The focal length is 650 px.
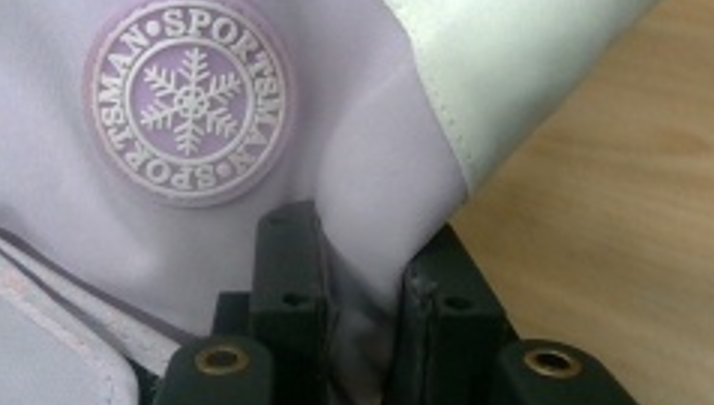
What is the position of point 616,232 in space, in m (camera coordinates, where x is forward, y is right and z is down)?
(0.219, 0.082, 0.010)

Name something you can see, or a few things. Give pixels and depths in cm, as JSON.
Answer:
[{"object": "glove fabric", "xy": [367, 322], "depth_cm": 9.4}, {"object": "round snowflake badge", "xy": [190, 100], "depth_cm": 8.6}]

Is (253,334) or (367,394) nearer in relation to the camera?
(253,334)

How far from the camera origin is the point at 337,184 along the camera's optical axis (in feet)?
0.298

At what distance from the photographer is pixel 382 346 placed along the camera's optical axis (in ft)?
0.309

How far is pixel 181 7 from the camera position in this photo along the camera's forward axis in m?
0.084

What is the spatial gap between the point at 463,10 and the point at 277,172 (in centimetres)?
3.2

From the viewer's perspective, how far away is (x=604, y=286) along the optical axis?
210 mm

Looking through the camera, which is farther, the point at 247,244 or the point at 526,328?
the point at 526,328

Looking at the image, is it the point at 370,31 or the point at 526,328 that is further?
the point at 526,328

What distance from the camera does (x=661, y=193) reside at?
22.3cm

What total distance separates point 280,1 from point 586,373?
58 millimetres

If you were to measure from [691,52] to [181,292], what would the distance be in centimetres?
22.3

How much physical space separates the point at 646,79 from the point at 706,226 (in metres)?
0.061

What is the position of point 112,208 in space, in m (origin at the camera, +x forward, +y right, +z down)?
(0.090, -0.035, 0.001)

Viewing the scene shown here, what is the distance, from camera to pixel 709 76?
0.799ft

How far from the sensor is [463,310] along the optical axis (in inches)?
3.05

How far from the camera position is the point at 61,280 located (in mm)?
91
